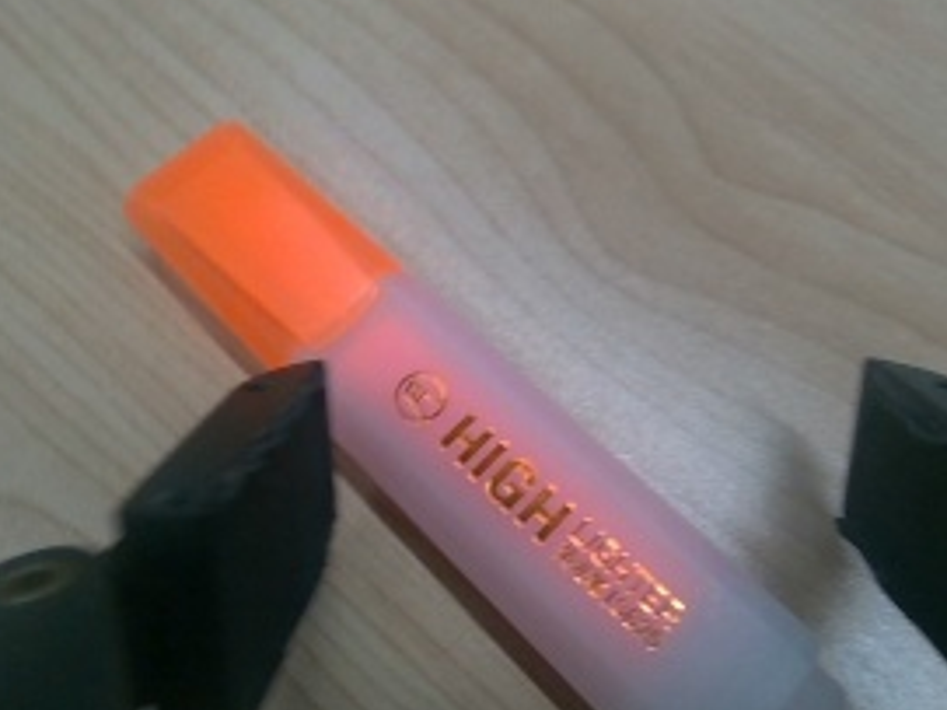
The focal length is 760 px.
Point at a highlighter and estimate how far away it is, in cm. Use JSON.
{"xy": [672, 645], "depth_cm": 9.1}
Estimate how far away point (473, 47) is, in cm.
14.1
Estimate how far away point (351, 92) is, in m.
0.137
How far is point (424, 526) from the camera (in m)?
0.103
